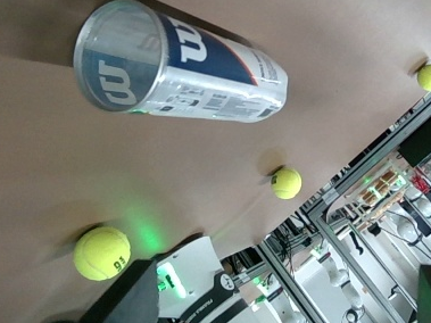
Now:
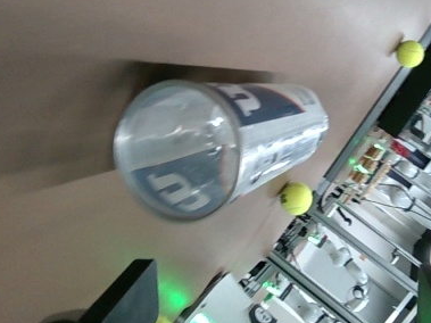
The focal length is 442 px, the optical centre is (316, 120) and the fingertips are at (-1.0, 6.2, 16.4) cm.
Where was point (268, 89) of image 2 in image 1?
[221, 41]
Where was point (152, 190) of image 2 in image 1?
[97, 72]
